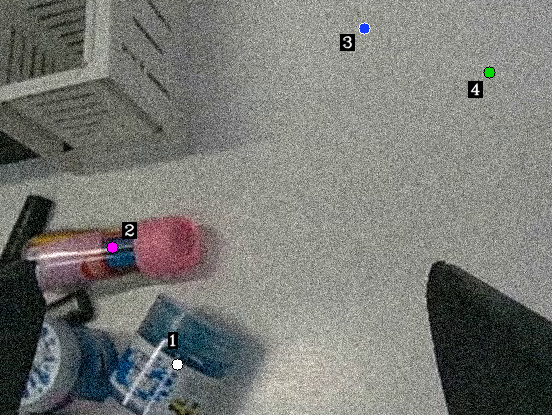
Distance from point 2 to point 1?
Somewhere around 11 cm.

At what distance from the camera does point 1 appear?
Point 1 sits about 42 cm away.

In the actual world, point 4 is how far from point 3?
About 10 cm, straight-line.

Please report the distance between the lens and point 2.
The camera is 48 cm from point 2.

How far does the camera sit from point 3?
52 cm or so.

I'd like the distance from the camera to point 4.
Close to 48 cm.

